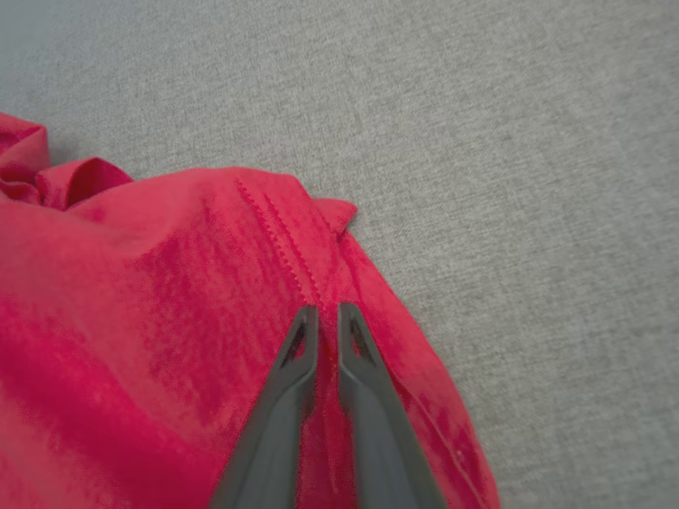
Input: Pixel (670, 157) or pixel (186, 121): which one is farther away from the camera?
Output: Pixel (186, 121).
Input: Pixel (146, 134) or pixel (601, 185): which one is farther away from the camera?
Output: Pixel (146, 134).
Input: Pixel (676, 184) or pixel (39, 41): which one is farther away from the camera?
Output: Pixel (39, 41).
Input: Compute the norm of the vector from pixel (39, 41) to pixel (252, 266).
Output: 22.8 centimeters.
